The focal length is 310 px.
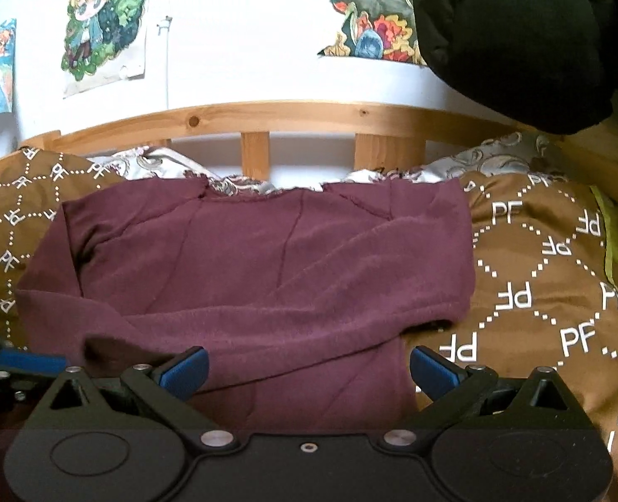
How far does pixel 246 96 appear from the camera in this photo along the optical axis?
52.2cm

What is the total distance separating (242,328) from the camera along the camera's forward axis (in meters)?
0.239

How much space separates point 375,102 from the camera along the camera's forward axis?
0.462 m

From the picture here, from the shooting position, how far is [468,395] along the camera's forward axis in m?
0.069

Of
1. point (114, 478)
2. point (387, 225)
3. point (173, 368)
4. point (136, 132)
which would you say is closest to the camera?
point (114, 478)

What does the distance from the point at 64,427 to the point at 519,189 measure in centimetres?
36.4

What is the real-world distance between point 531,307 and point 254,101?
19.15 inches

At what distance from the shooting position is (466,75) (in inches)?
9.87

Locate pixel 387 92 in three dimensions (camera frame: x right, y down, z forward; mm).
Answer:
(141, -290, 503)

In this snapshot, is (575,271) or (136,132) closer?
(575,271)

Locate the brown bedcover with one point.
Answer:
[547, 277]

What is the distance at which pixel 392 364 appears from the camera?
194 millimetres

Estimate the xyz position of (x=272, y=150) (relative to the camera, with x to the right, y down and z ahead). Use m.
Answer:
(-0.063, -0.173, 0.518)

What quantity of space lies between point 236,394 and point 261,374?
0.022 meters

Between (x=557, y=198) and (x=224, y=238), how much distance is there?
357 millimetres

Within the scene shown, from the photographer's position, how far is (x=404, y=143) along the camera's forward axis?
18.86 inches

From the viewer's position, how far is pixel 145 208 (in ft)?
1.260

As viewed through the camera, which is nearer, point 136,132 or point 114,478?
point 114,478
